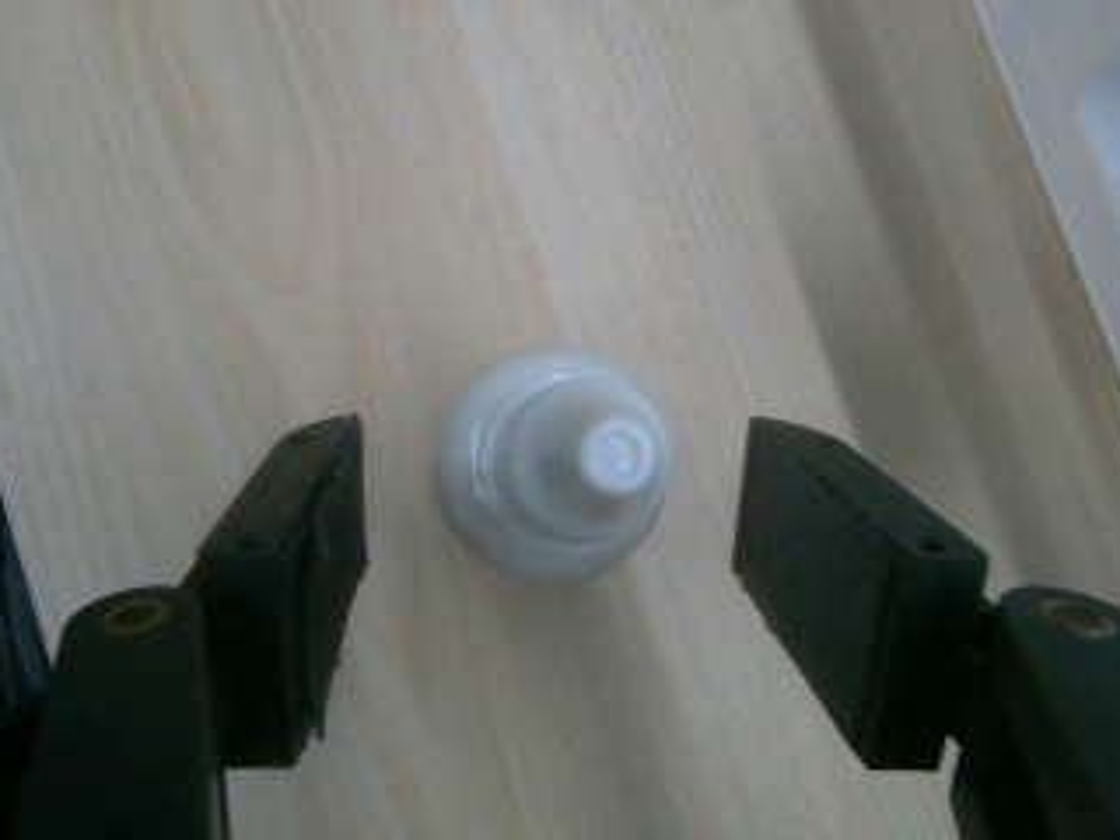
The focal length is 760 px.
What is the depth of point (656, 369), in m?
0.146
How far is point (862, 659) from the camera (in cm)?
7.4
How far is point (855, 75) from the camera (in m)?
0.151
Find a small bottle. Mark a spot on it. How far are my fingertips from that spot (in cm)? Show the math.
Where the fingertips would meet: at (541, 478), depth ≈ 11.2 cm
Small bottle: at (551, 460), depth ≈ 13.3 cm
Forward = object depth − fingertip depth = 13.3 − 11.2 = 2.1 cm
Right of the fingertips ≈ 0.3 cm
Down from the fingertips ≈ -0.2 cm
Straight-line distance = √(forward² + right² + down²) = √(2.1² + 0.3² + (-0.2)²) = 2.1 cm
